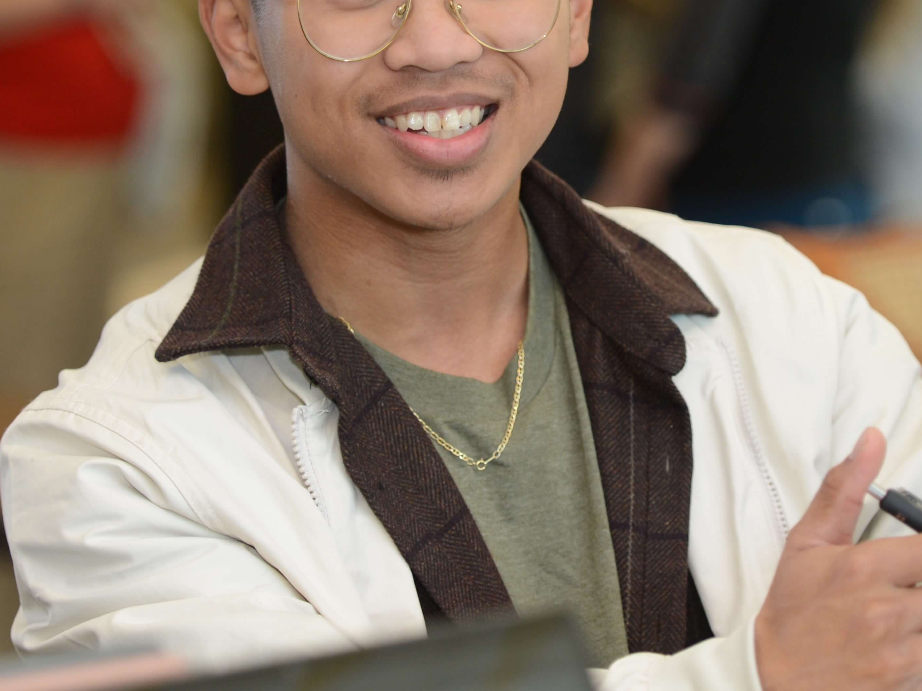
As the crow flies, the gold aviator glasses at (387, 2) to the smiling young man at (557, 376) is 0.19m.
From the look of it, the gold aviator glasses are 1.40m from the camera.
The surface at (412, 308) is more remote from the camera than the surface at (395, 671) by 0.45m.
The camera sees the smiling young man at a depth of 1.48m.
The depth of the gold chain necklace is 1.42m.
The photo places the surface at (617, 341) at a depth of 1.45m.
In camera coordinates, the surface at (638, 434) has a depth of 1.45m.
